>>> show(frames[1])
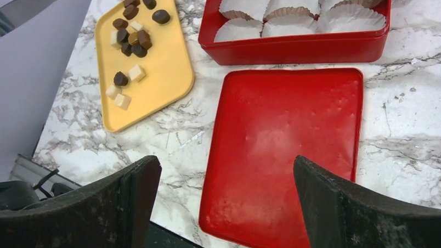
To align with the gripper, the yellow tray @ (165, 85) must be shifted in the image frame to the right.
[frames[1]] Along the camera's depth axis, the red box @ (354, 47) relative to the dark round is closer.
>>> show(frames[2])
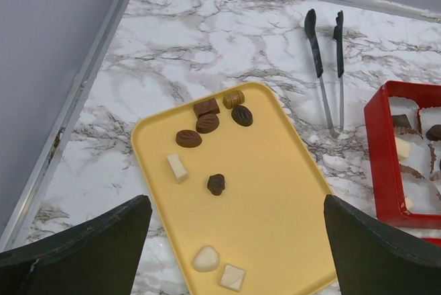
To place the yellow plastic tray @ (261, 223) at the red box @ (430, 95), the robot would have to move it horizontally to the right in the image.
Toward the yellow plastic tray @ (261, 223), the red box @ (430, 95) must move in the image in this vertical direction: down.
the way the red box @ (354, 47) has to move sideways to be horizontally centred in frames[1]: left.
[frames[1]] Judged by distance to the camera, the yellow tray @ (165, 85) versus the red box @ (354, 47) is farther.
